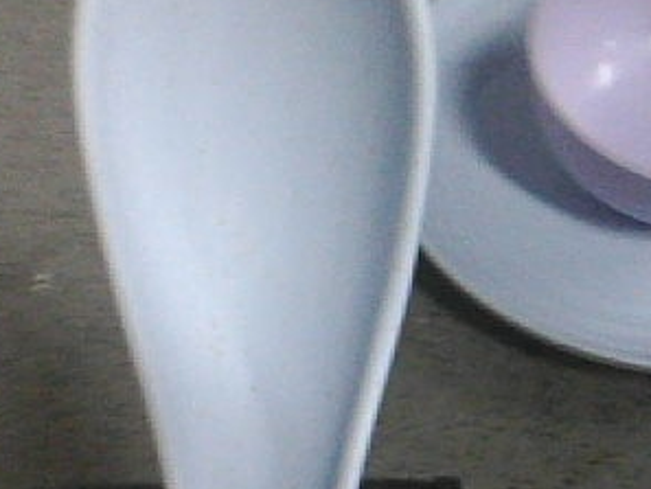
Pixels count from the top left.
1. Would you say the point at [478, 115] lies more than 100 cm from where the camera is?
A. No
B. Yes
A
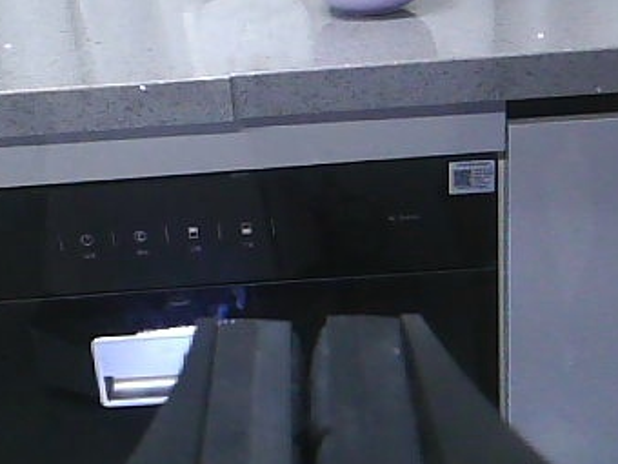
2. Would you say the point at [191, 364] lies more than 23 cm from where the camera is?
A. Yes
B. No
B
